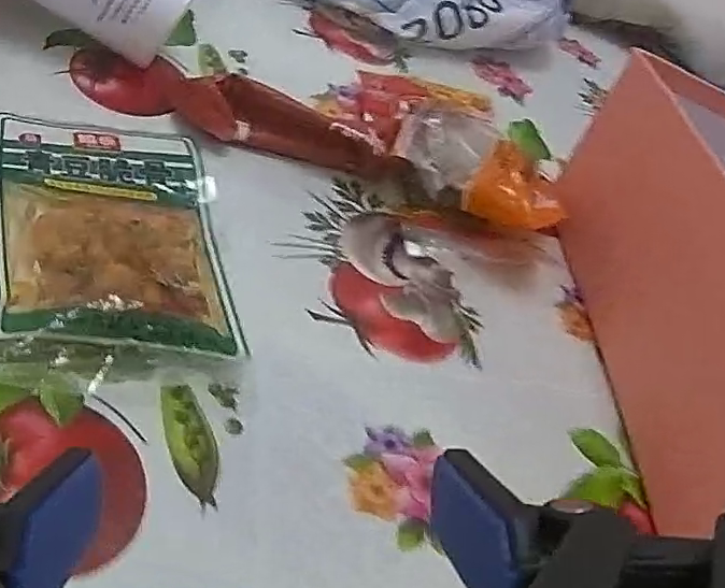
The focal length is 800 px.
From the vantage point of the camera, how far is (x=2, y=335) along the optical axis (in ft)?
0.881

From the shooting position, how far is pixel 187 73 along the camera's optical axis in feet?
1.466

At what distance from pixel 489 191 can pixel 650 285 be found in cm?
9.7

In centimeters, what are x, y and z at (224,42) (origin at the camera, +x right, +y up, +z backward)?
(-8.4, 15.8, -48.1)

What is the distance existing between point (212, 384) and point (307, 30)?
31.5 centimetres

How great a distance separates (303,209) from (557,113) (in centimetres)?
29.9

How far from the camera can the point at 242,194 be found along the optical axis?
39.1cm

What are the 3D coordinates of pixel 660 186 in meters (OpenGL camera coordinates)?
(0.157, 0.055, -0.399)

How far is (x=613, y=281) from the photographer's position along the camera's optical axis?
0.423 meters

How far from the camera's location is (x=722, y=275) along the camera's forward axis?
1.117 feet

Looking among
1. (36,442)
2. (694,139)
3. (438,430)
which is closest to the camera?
(36,442)

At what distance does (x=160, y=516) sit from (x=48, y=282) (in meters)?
0.101

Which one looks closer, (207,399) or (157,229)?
(207,399)

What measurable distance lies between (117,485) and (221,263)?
4.76 inches

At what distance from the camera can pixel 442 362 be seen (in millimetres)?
366

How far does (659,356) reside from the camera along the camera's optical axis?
37.3 cm

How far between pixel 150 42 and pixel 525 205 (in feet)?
0.704

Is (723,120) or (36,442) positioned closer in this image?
(36,442)

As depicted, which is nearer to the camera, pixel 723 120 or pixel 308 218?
pixel 308 218

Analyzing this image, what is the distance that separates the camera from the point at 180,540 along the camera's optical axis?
252mm

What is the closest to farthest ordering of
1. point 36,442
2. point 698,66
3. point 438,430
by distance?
point 36,442, point 438,430, point 698,66

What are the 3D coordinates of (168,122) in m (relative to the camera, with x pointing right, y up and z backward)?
(-0.101, 0.091, -0.407)

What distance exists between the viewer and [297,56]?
1.652ft
